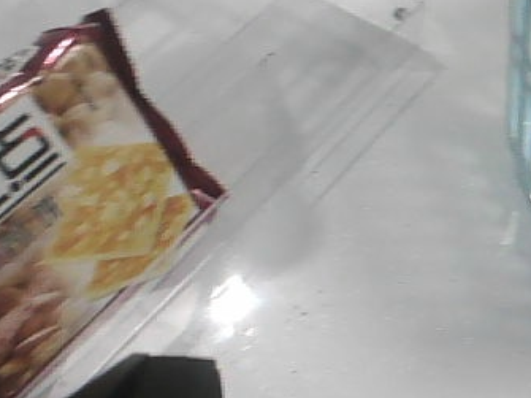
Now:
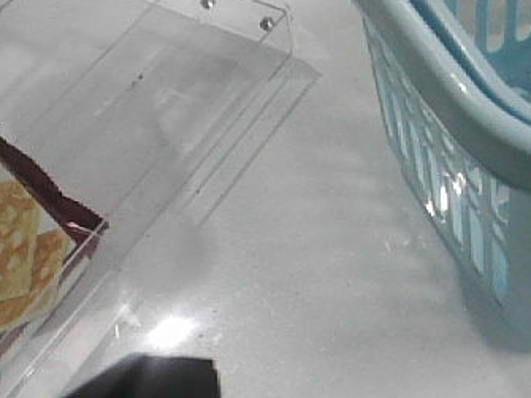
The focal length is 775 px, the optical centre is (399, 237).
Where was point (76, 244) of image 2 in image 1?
[200, 211]
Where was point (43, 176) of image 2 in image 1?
[176, 142]
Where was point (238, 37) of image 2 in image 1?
[369, 24]
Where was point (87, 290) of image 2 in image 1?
[203, 255]
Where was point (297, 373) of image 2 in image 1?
[396, 361]
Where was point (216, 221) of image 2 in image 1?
[330, 202]
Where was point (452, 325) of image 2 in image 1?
out of view
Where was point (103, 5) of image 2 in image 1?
out of view
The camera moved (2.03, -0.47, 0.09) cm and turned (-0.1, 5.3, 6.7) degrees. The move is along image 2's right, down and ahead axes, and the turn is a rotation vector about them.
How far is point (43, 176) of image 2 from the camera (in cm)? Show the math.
Match in image 1: (176, 142)
Lens distortion: small
With the camera's turn undone = (176, 142) rotated by (0.1, -5.3, -6.7) degrees = (86, 169)
Parallax in x = 86 - 43 = 43 px
Pixels from centre = 86 - 399 = -313 px
Depth = (focal length * move right - pixels from centre * move ahead) / parallax = (775 * 2.03 - (-313) * 0.09) / 43 = (1573.25 - (-28.17)) / 43 = 1601.42 / 43 = 37.2 cm
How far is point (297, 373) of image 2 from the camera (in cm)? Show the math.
Match in image 1: (396, 361)
Lens distortion: small
With the camera's turn undone = (396, 361) rotated by (0.1, -5.3, -6.7) degrees = (339, 364)
Parallax in x = 339 - 297 = 42 px
Pixels from centre = 339 - 399 = -60 px
Depth = (focal length * move right - pixels from centre * move ahead) / parallax = (775 * 2.03 - (-60) * 0.09) / 42 = (1573.25 - (-5.4)) / 42 = 1578.65 / 42 = 37.6 cm
